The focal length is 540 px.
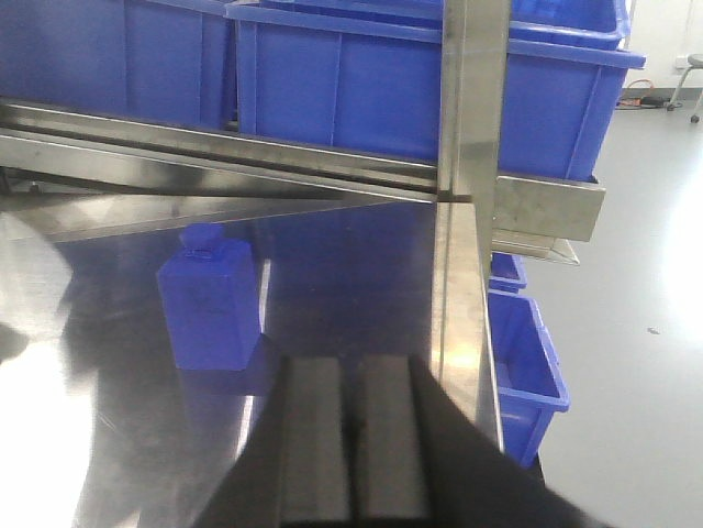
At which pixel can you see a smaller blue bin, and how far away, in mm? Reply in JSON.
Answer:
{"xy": [527, 364], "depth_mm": 1118}

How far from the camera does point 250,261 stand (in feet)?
1.122

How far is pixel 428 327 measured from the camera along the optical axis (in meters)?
0.375

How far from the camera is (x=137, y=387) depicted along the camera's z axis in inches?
12.58

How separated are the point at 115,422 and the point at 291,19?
0.474 meters

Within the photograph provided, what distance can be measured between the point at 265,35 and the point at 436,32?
0.196 metres

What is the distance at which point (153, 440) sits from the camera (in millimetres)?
283

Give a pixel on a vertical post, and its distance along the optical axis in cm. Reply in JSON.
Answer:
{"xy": [472, 99], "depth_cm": 55.3}

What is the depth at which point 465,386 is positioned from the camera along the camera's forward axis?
0.320 meters

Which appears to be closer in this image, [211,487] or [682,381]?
[211,487]

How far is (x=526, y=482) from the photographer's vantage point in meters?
0.073

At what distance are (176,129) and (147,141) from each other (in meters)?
0.041

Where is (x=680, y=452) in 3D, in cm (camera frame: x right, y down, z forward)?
(72.5, 45.3, 118.4)

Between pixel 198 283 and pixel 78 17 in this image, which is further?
pixel 78 17

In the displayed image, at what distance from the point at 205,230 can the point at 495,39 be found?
14.07 inches

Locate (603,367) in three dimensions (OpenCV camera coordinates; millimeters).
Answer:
(681, 327, 1450)

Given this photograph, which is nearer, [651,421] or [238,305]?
[238,305]

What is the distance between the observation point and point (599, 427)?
49.36 inches

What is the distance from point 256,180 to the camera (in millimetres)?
632
